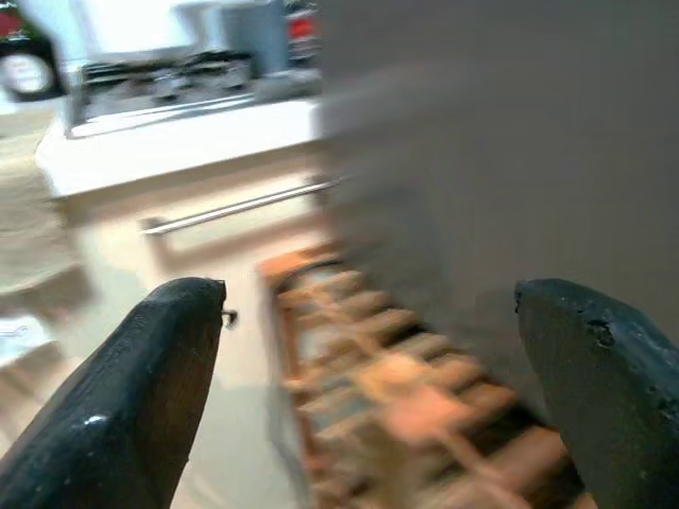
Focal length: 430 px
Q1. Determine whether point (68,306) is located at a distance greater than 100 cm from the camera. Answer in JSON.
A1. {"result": false}

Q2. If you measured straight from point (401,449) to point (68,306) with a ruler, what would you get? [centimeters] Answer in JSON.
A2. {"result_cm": 34.3}

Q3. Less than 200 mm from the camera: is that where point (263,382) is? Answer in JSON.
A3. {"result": false}

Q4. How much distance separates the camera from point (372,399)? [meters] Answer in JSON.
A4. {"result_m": 0.302}

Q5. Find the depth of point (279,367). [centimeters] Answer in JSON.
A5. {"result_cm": 56.3}

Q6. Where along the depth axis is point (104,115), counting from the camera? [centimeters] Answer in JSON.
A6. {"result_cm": 42.8}

